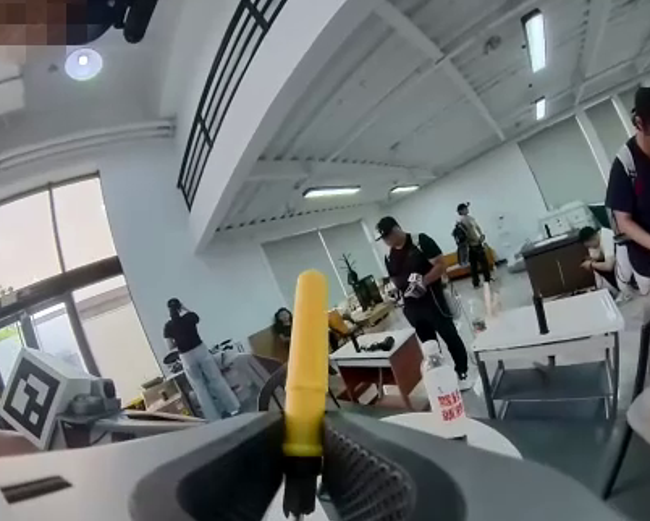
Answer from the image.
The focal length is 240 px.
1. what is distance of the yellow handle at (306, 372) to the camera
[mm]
101mm.
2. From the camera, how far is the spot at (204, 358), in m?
2.599m.
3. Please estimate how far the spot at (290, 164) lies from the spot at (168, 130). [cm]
240.6cm.
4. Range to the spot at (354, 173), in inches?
171.4in.
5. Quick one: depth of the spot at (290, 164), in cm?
310.4cm.
